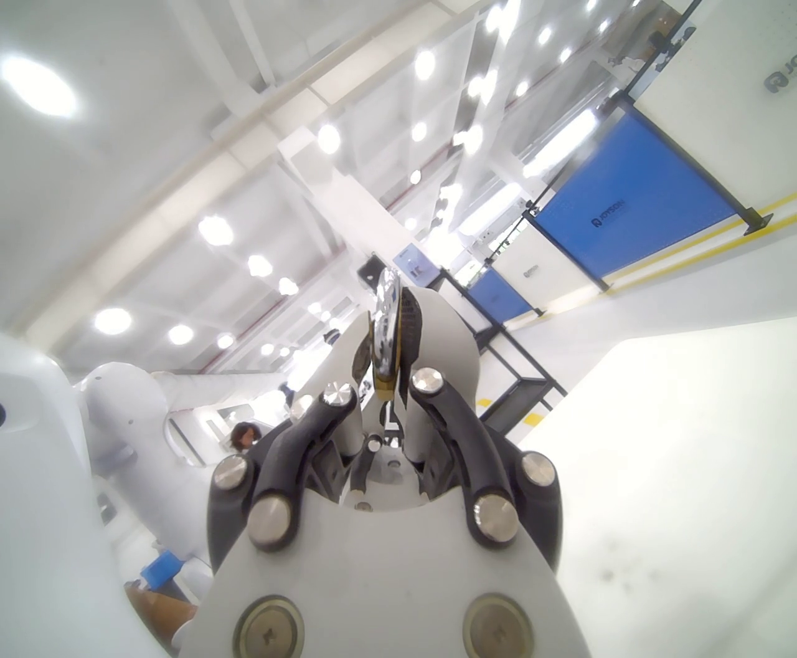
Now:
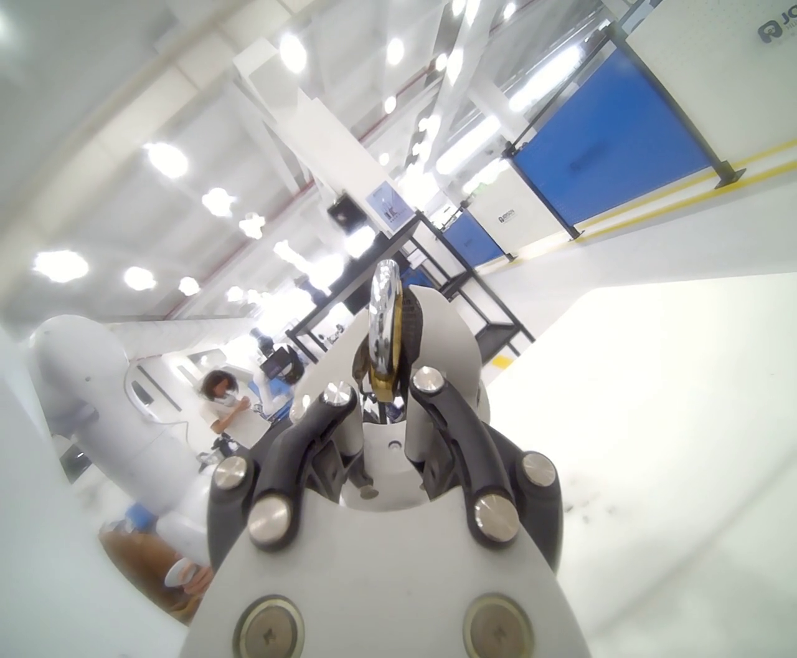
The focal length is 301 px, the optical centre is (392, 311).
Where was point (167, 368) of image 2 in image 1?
[197, 423]
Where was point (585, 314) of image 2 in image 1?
[616, 365]
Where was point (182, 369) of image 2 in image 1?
[211, 423]
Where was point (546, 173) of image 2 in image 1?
[567, 229]
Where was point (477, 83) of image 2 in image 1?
[495, 153]
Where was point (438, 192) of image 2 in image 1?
[463, 251]
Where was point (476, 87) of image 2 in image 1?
[495, 157]
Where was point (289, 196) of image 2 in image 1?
[322, 260]
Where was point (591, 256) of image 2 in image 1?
[621, 308]
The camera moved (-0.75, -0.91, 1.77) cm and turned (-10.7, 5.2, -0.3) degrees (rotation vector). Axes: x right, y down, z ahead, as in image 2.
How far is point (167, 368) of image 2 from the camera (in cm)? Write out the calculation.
Match in image 1: (197, 423)
Lens distortion: small
Without the rotation = (197, 423) rotated by (10.7, -5.2, 0.3) degrees = (167, 366)
Disparity in y = 366 - 368 = -2 px, too small to triangulate
Estimated depth ≈ 516.7 cm
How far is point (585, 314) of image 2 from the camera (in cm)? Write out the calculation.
Match in image 1: (616, 365)
Lens distortion: too large to triangulate
Estimated depth ≈ 60.1 cm
